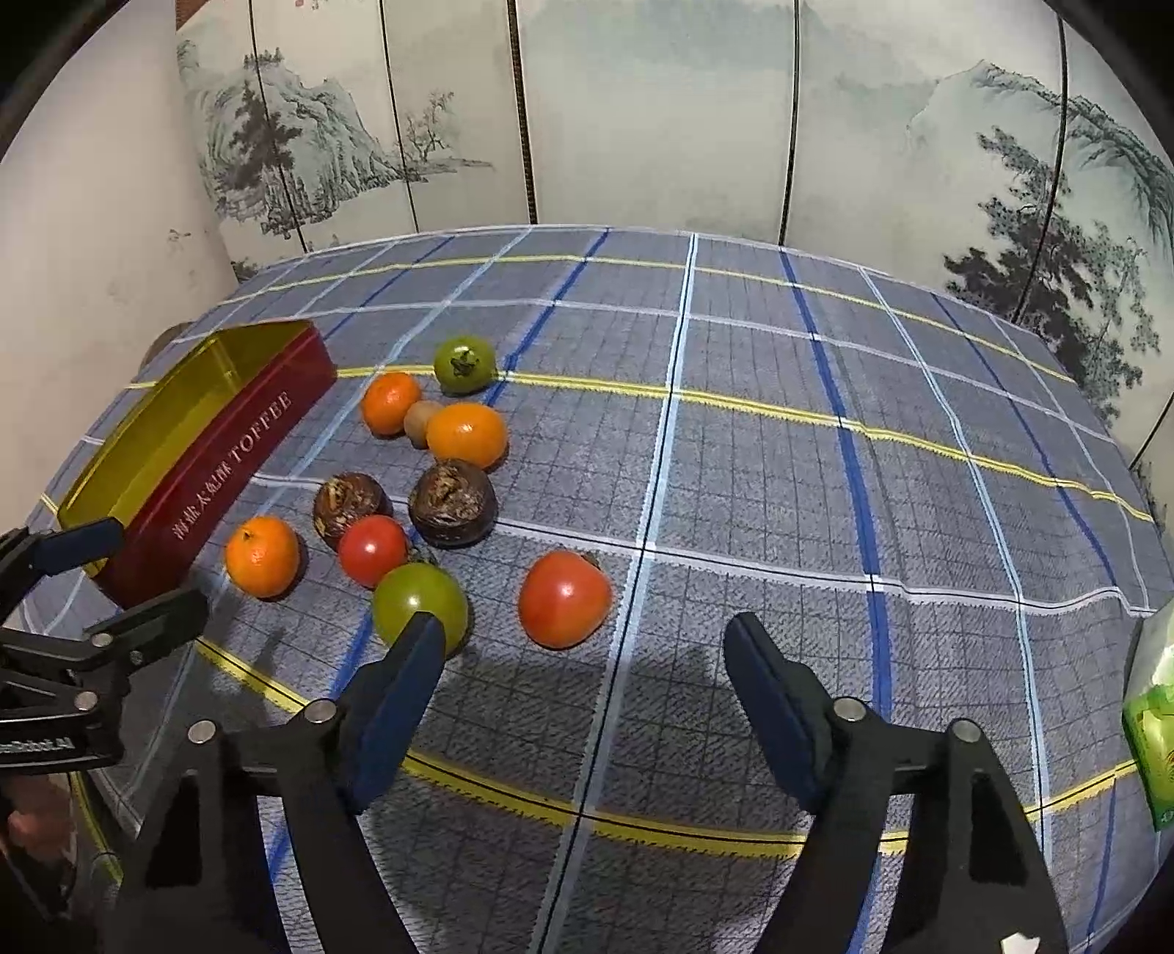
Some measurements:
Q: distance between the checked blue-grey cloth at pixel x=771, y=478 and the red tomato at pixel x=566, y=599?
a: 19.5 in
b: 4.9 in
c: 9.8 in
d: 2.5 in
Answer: b
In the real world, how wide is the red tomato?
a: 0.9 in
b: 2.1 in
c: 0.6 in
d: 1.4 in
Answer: d
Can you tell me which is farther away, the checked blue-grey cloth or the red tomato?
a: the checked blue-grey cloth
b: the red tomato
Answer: a
